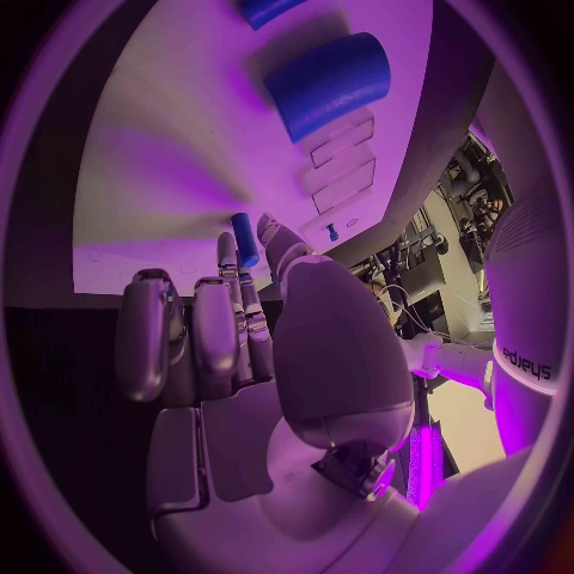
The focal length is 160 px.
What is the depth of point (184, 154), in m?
0.078
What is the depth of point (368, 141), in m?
0.115
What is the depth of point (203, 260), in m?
0.195
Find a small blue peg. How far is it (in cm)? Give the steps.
Pixel: (244, 239)
Edges: (239, 213), (251, 266)
Size in the image = sqrt((251 - 239)**2 + (266 - 213)**2) = 54 px
Physical size ~ 4.5 cm
Depth = focal length * physical size / size in the image = 160 * 4.5 / 54 = 13.3 cm
